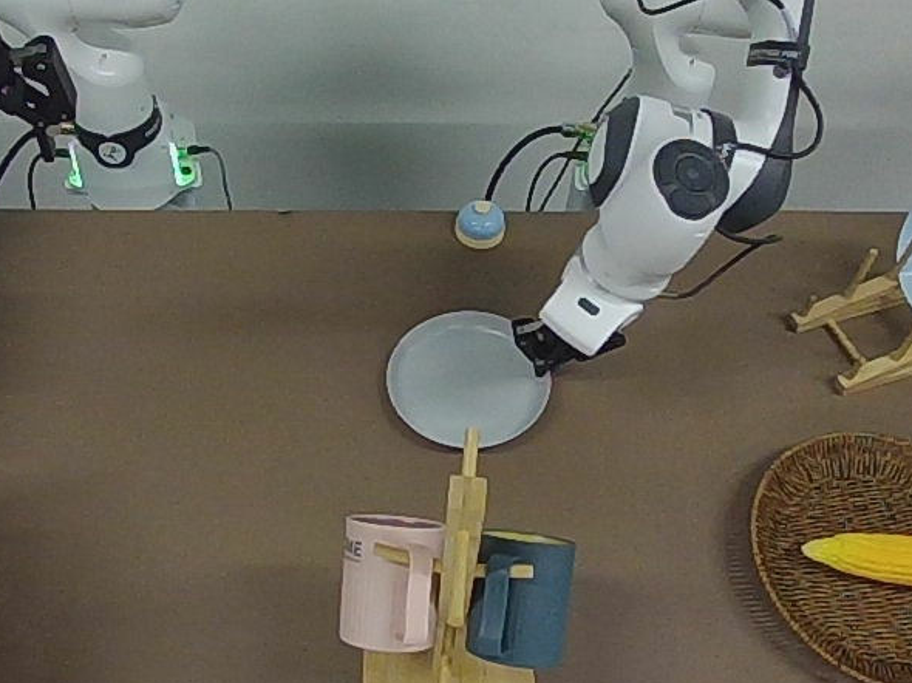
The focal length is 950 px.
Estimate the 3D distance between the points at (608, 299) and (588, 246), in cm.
5.2
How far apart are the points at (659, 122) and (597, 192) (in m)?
0.079
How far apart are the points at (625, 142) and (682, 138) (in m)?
0.059
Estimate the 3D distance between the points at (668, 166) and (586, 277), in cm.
14.0
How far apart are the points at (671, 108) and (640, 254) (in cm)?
14.4
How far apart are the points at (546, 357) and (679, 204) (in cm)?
30.0
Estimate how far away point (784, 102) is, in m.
0.853
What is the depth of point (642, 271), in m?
0.831
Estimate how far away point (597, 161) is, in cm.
85.9
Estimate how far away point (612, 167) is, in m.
0.835
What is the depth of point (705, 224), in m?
0.780
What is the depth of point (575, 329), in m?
0.871
